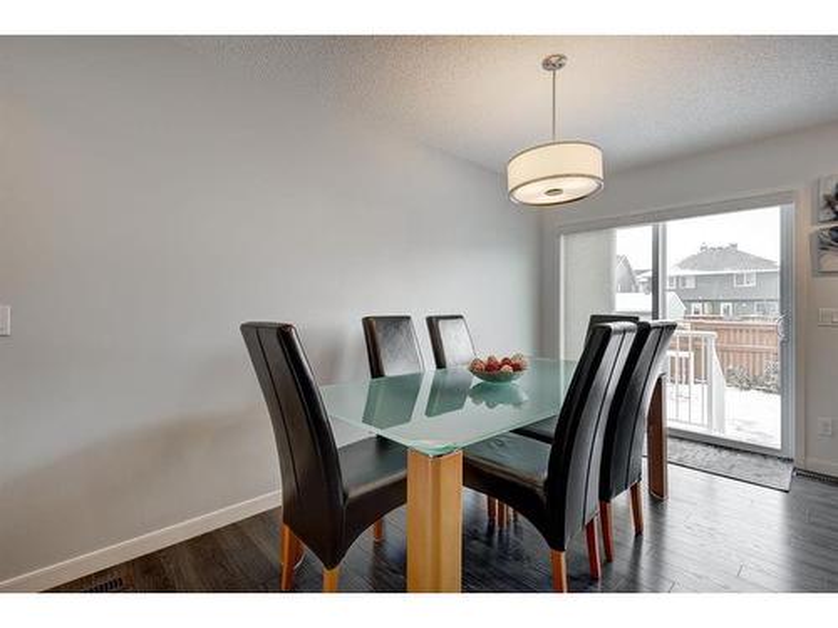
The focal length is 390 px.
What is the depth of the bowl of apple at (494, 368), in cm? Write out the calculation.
Endpoints: (468, 369), (527, 366)
Real size ~ 29.1 cm
Apparent size = sqrt((527 - 468)**2 + (369 - 366)**2) = 59 px
Depth = focal length * real size / apparent size = 390 * 29.1 / 59 = 192.4 cm
